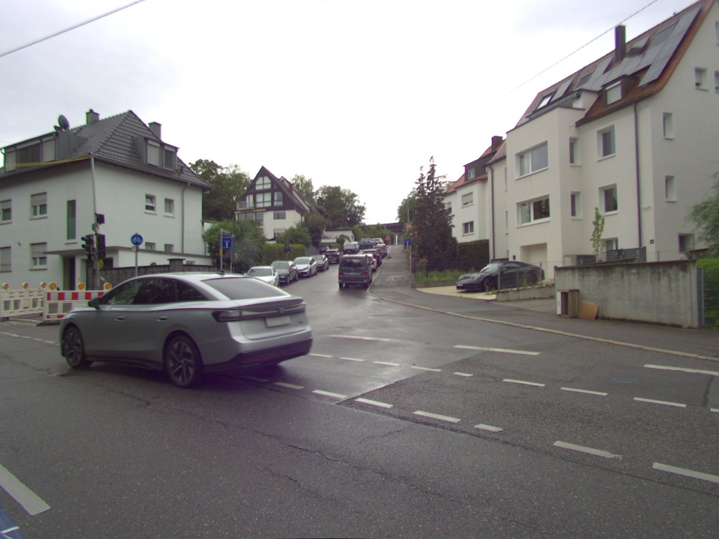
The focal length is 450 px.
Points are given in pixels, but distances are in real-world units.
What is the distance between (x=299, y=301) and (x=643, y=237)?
2278 centimetres

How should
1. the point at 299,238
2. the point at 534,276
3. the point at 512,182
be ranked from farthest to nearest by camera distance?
the point at 299,238 → the point at 512,182 → the point at 534,276

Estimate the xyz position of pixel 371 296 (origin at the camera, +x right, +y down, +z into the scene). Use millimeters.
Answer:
(607, 1380, 23396)

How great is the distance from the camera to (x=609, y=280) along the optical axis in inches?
504

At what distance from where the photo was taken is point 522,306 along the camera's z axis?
1663 centimetres

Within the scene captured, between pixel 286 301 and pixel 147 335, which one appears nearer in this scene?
pixel 286 301

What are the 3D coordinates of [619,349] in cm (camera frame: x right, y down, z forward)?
(448, 135, 810)

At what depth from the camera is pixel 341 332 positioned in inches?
226

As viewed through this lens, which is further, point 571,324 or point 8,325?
point 8,325

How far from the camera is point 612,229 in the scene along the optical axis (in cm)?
2432

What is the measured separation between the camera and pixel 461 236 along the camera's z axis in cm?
4732

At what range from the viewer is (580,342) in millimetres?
8966

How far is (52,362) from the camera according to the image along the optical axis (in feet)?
25.9

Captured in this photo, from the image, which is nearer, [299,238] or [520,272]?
[520,272]

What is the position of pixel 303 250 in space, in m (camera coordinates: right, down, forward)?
(-5.76, -1.85, 45.61)

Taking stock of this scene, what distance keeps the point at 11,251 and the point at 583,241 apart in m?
34.3

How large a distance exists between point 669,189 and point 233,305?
24.7 m

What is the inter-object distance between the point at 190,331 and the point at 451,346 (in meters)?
5.27

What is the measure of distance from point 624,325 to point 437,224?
70.4 ft

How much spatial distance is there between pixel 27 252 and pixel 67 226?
4100 mm

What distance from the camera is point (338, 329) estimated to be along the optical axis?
5.75 meters

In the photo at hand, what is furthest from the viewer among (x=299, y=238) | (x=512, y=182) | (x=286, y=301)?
(x=299, y=238)

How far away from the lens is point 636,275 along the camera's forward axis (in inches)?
474
